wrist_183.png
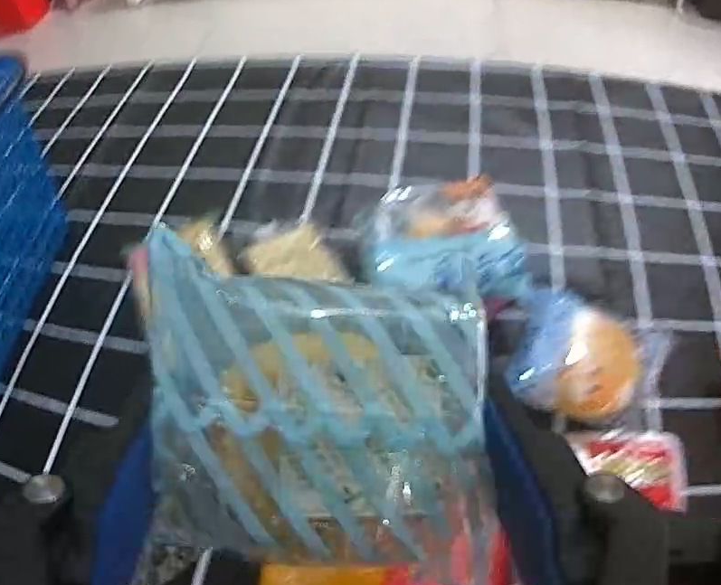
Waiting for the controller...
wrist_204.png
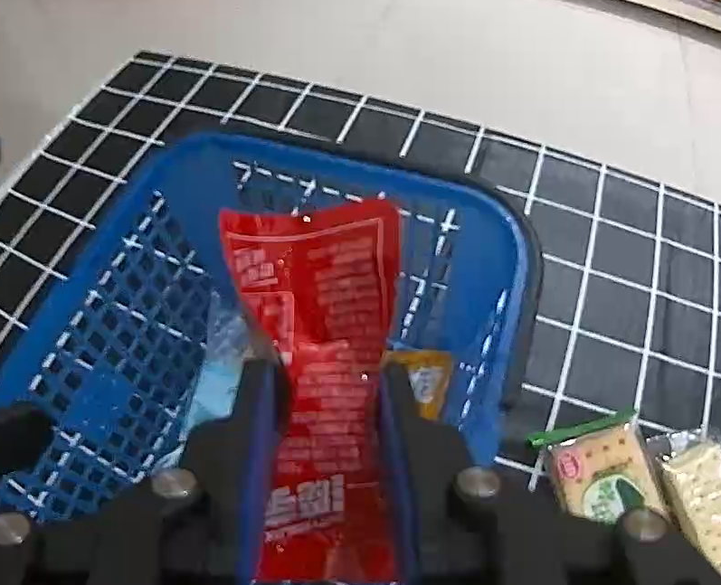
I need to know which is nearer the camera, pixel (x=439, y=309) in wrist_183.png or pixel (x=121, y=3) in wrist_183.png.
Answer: pixel (x=439, y=309) in wrist_183.png
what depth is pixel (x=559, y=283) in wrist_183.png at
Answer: about 29.6 centimetres
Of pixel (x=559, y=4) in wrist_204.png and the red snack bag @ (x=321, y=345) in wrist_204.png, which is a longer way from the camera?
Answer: pixel (x=559, y=4) in wrist_204.png
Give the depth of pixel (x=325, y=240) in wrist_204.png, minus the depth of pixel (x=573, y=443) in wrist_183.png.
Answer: -11.9 centimetres
